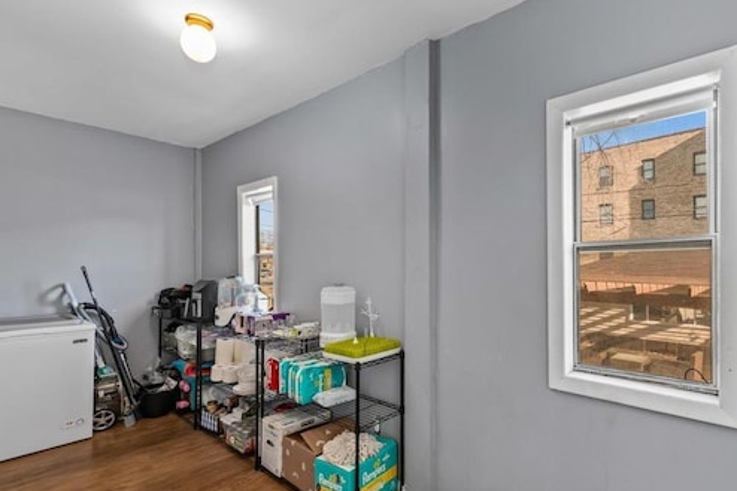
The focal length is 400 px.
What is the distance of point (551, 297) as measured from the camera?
5.46 feet

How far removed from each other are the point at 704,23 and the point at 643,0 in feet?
0.81

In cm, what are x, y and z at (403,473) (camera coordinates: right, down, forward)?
(21, 131, 221)

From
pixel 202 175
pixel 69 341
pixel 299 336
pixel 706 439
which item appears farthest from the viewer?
pixel 202 175

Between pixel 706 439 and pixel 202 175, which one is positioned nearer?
pixel 706 439

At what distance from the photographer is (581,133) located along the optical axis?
5.58 feet

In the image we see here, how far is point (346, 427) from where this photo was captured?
2499 millimetres

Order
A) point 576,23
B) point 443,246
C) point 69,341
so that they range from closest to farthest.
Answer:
point 576,23, point 443,246, point 69,341

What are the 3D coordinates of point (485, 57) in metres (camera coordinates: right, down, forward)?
(0.59, -0.93, 1.98)

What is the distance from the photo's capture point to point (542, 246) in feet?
5.65

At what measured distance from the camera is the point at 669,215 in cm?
147

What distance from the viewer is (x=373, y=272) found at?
8.29 ft

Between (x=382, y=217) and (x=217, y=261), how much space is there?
2.31 metres

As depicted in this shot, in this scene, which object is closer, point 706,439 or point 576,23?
point 706,439

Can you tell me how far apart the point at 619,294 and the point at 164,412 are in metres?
3.79

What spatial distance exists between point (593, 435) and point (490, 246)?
3.03 ft

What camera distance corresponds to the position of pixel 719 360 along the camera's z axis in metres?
1.24

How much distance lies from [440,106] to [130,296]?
136 inches

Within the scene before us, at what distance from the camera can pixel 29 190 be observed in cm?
353

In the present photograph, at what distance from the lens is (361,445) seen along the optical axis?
216 cm

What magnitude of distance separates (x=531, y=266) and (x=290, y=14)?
66.6 inches

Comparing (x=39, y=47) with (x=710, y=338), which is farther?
(x=39, y=47)

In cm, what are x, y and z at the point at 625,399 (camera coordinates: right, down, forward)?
(101, 60, 144)
